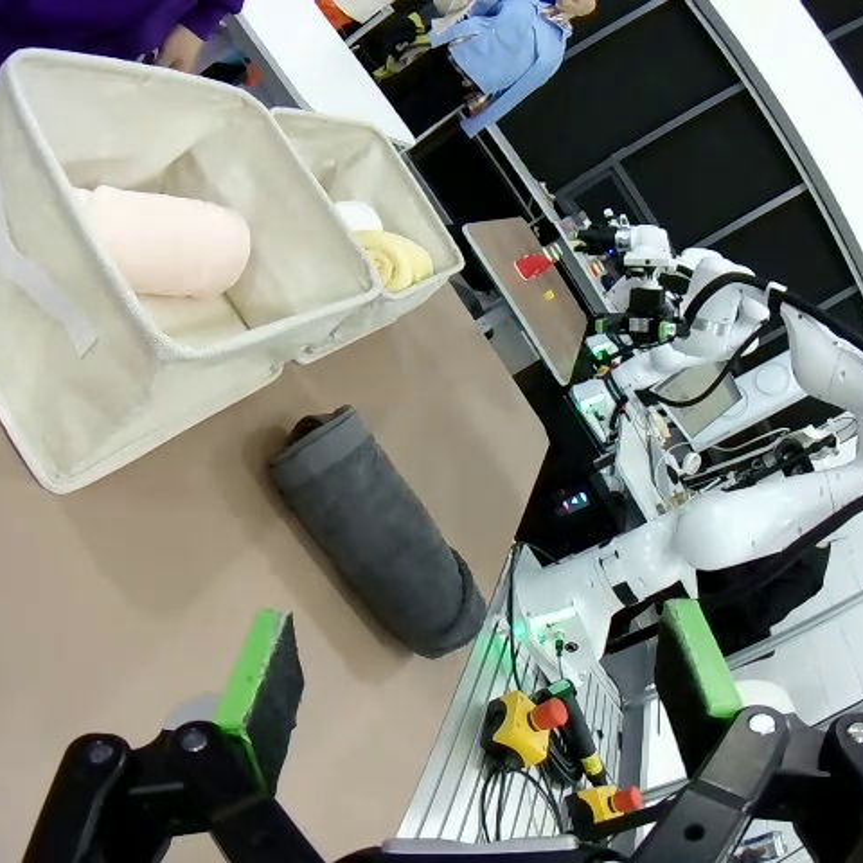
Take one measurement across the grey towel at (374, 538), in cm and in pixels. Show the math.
Real size ≈ 8.6 cm
Edges: (335, 567), (422, 503)
Apparent size = √((422 − 335)² + (567 − 503)²) = 108 px
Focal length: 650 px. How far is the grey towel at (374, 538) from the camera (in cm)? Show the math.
Distance = focal length × real size ÷ apparent size = 650 × 8.6 ÷ 108 = 51.8 cm
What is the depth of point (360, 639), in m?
0.49
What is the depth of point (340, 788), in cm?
39.1
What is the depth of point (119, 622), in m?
0.32
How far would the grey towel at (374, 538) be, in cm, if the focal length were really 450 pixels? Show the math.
Distance = focal length × real size ÷ apparent size = 450 × 8.6 ÷ 108 = 35.8 cm
